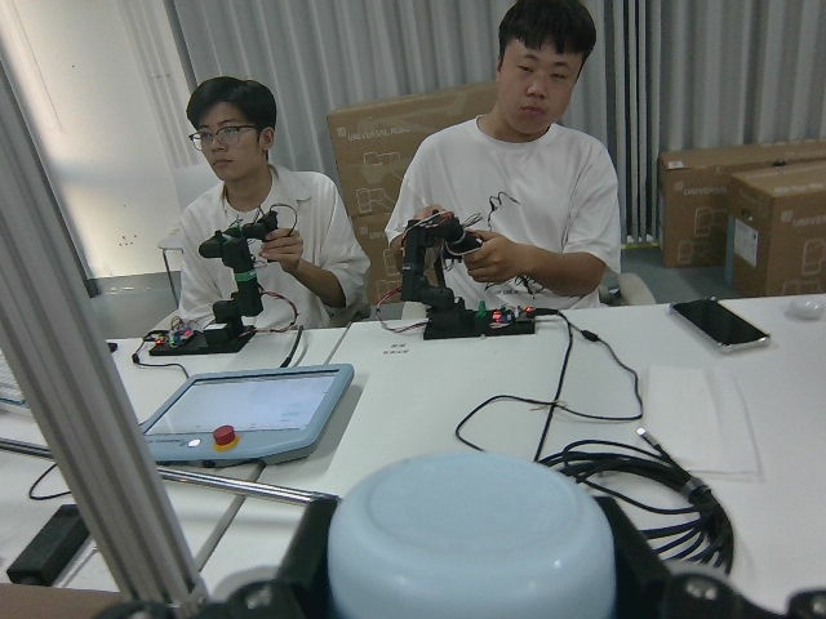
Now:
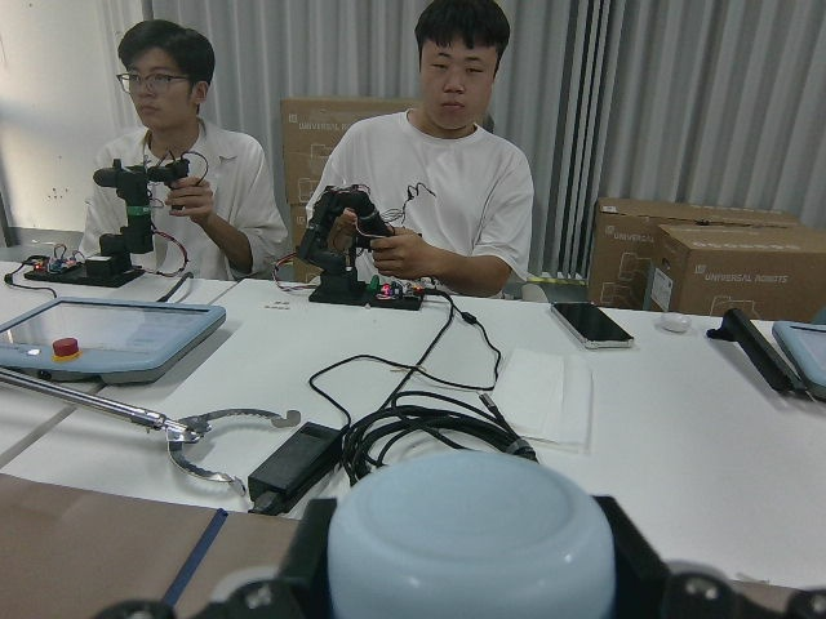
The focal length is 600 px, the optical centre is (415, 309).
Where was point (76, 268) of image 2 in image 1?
[194, 338]
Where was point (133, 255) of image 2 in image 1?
[245, 318]
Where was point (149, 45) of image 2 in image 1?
[214, 101]
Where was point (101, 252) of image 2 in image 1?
[216, 319]
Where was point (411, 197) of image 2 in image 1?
[494, 208]
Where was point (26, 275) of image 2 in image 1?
[150, 352]
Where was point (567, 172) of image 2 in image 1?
[623, 133]
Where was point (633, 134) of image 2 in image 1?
[688, 82]
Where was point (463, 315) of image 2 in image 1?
[584, 333]
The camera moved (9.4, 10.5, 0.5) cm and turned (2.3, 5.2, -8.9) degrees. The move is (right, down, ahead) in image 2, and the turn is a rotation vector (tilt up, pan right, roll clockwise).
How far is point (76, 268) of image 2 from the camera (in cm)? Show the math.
Same point in image 1: (194, 338)
Lens distortion: small
Corrected for the turn = (194, 338) rotated by (-2.3, -5.2, 8.9) degrees = (126, 323)
Shift in y = 323 - 268 = 55 px
Pixels from centre = 323 - 309 = 14 px
Depth = (focal length * move down - pixels from centre * move ahead) / shift = (600 * 10.5 - 14 * 0.5) / 55 = (6300 - 7) / 55 = 6293 / 55 = 114.4 cm
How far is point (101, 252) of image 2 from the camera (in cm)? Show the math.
Same point in image 1: (216, 319)
Lens distortion: small
Corrected for the turn = (216, 319) rotated by (-2.3, -5.2, 8.9) degrees = (153, 307)
Shift in y = 307 - 252 = 55 px
Pixels from centre = 307 - 309 = -2 px
Depth = (focal length * move down - pixels from centre * move ahead) / shift = (600 * 10.5 - (-2) * 0.5) / 55 = (6300 - (-1)) / 55 = 6301 / 55 = 114.6 cm
